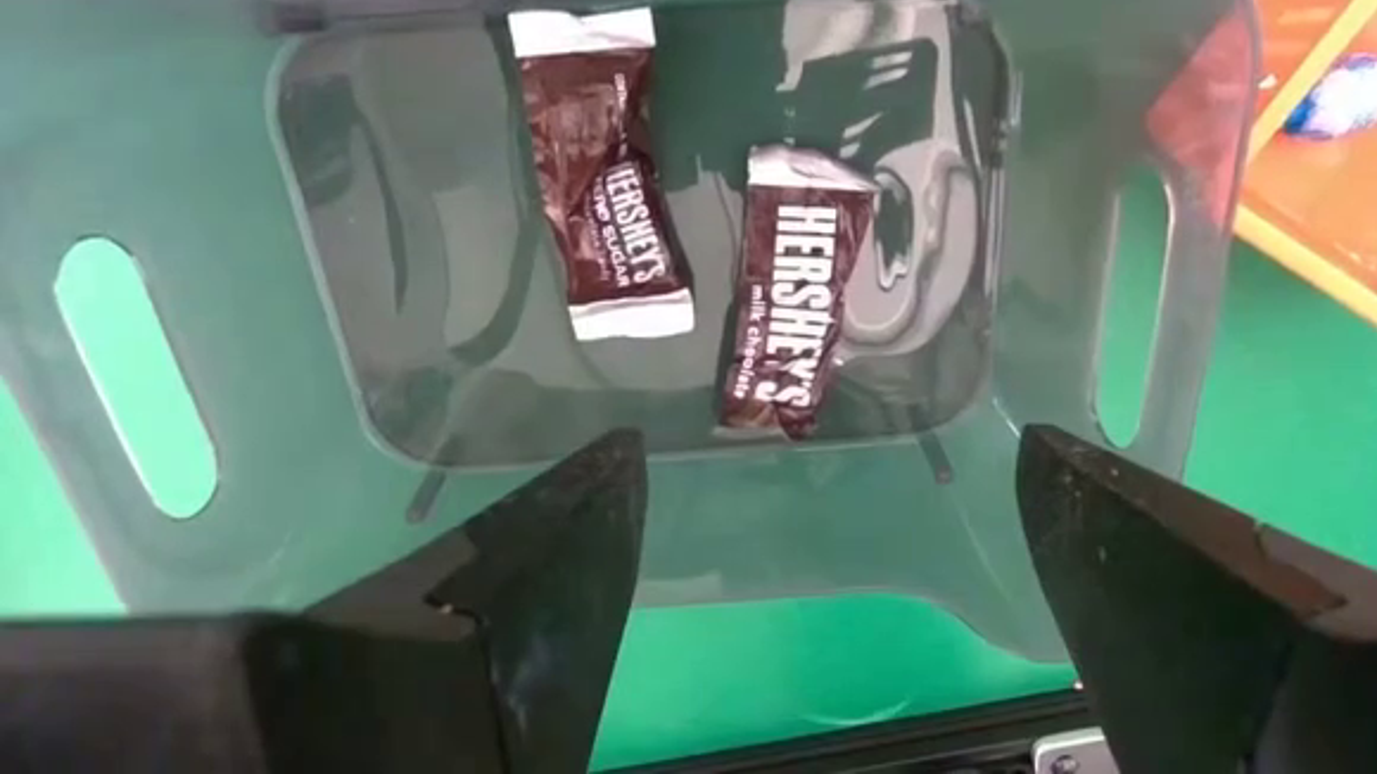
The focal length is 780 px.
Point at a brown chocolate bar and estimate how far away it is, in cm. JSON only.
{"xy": [810, 202], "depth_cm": 18.7}
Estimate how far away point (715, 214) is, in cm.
19.9
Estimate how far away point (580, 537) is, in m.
0.077
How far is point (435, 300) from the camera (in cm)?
20.4
